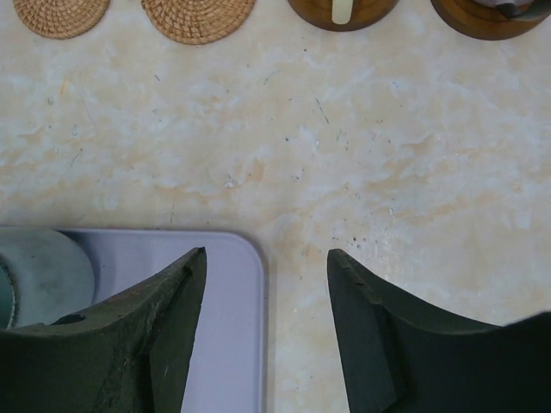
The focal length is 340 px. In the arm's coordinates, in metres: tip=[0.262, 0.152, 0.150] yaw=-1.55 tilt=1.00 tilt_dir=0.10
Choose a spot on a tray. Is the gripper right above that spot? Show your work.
Tray: pixel (226, 365)
Spot straight below the gripper: (287, 252)
Error right in the image ≈ -0.050 m
Error up in the image ≈ -0.094 m
Image right, in the arm's axes = (cos(yaw), sin(yaw)) = (cos(-1.55), sin(-1.55)) = (0.021, -1.000)
Image up, in the arm's axes = (-sin(yaw), cos(yaw)) = (1.000, 0.021)
Move = error right · image right + error up · image up = -0.050 · (0.021, -1.000) + (-0.094) · (1.000, 0.021) = (-0.095, 0.048) m
Goal = tip + move = (0.262, 0.152) + (-0.095, 0.048) = (0.167, 0.200) m
Length of the move = √((-0.095)² + 0.048²) = 0.106 m
Lined up (within 0.02 m)? 0.106 ≥ 0.02, so no
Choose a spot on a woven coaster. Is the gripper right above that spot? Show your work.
Woven coaster: pixel (54, 19)
Spot straight below the gripper: (287, 252)
Error right in the image ≈ -0.218 m
Error up in the image ≈ 0.214 m
Image right, in the arm's axes = (cos(yaw), sin(yaw)) = (cos(-1.55), sin(-1.55)) = (0.021, -1.000)
Image up, in the arm's axes = (-sin(yaw), cos(yaw)) = (1.000, 0.021)
Move = error right · image right + error up · image up = -0.218 · (0.021, -1.000) + 0.214 · (1.000, 0.021) = (0.209, 0.222) m
Goal = tip + move = (0.262, 0.152) + (0.209, 0.222) = (0.471, 0.374) m
Length of the move = √(0.209² + 0.222²) = 0.305 m
Lined up (within 0.02 m)? 0.305 ≥ 0.02, so no
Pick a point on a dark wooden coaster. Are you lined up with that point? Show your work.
Dark wooden coaster: pixel (480, 21)
Spot straight below the gripper: (287, 252)
Error right in the image ≈ 0.159 m
Error up in the image ≈ 0.189 m
Image right, in the arm's axes = (cos(yaw), sin(yaw)) = (cos(-1.55), sin(-1.55)) = (0.021, -1.000)
Image up, in the arm's axes = (-sin(yaw), cos(yaw)) = (1.000, 0.021)
Move = error right · image right + error up · image up = 0.159 · (0.021, -1.000) + 0.189 · (1.000, 0.021) = (0.192, -0.155) m
Goal = tip + move = (0.262, 0.152) + (0.192, -0.155) = (0.454, -0.003) m
Length of the move = √(0.192² + (-0.155)²) = 0.247 m
Lined up (within 0.02 m)? 0.247 ≥ 0.02, so no
